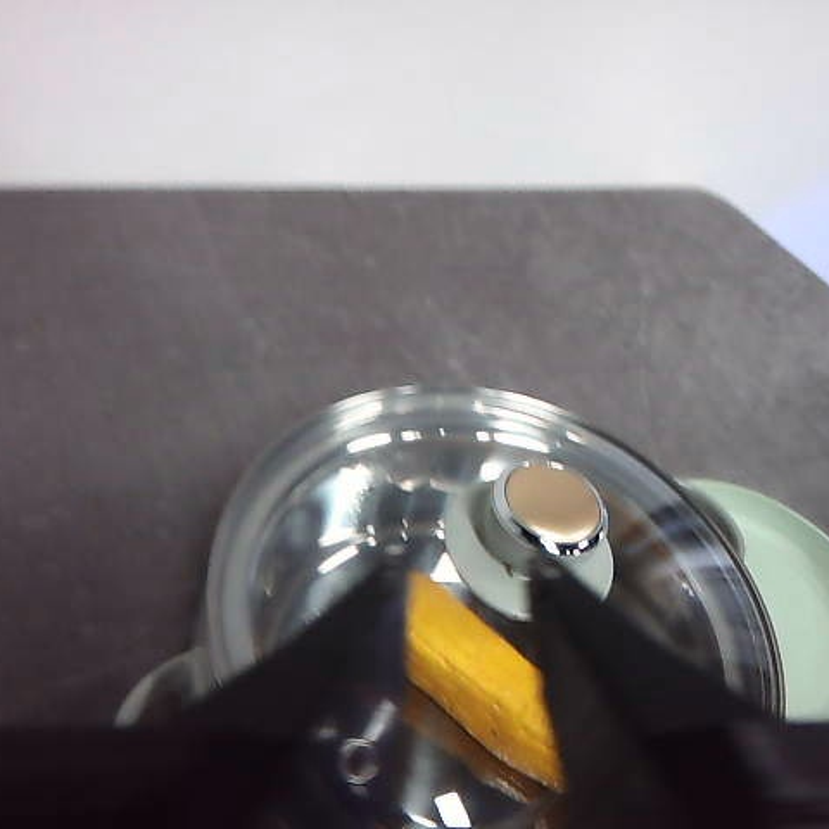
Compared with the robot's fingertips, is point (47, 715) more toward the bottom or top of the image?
Point (47, 715) is nearer the bottom of the image than the robot's fingertips.
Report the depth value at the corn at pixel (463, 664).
The z-distance from the camera to the corn at pixel (463, 664) is 0.357 meters.
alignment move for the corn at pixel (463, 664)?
The alignment correction needed for the corn at pixel (463, 664) in the gripper's own frame is 0.003 meters left and 0.159 meters down.
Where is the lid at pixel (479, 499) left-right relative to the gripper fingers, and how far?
The left-right offset of the lid at pixel (479, 499) with respect to the end effector is 0.003 meters right.
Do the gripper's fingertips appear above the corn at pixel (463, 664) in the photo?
Yes.
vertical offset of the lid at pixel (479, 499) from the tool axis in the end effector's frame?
For the arm to point straight at the lid at pixel (479, 499), its up/down shift in the gripper's frame is 0.070 meters down.
